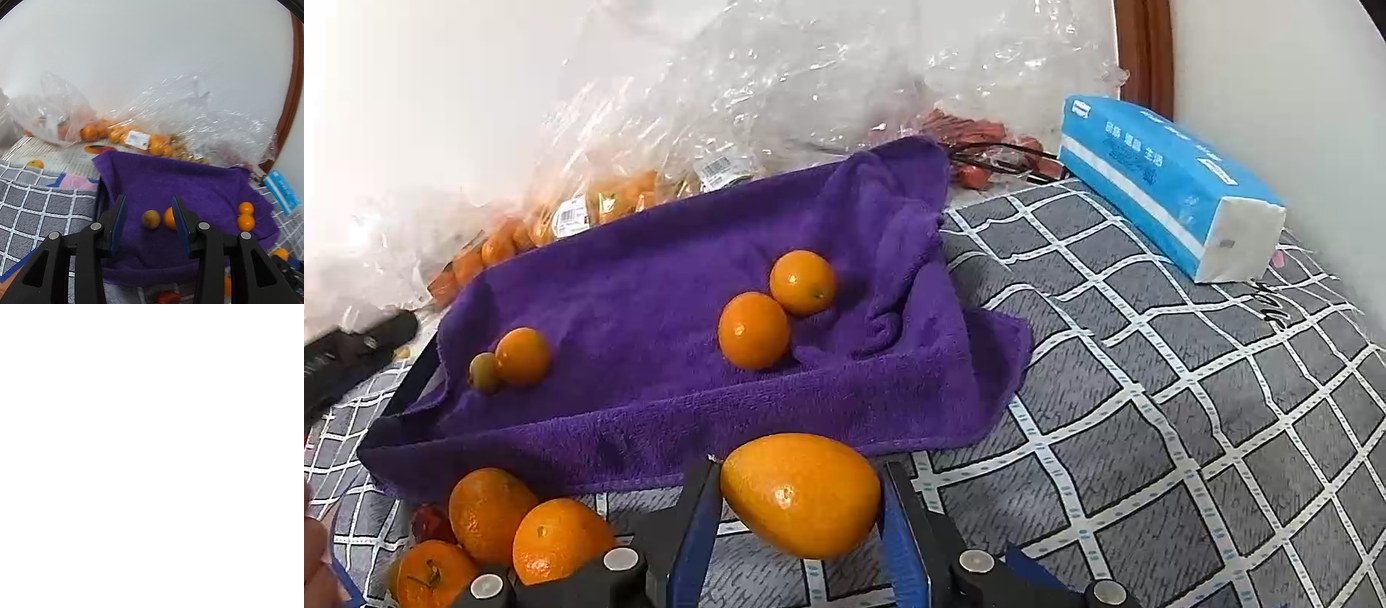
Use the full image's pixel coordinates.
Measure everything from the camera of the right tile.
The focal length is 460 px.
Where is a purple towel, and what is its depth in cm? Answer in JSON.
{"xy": [672, 298], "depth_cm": 26.9}
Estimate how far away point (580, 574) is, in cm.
6.9
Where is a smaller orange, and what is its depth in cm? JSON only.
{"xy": [523, 357], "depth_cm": 22.2}
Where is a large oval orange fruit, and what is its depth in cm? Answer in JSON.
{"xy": [799, 495], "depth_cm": 10.0}
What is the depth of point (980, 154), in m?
0.309
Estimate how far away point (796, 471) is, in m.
0.103
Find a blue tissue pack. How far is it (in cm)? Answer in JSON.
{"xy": [1171, 186], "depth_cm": 17.2}
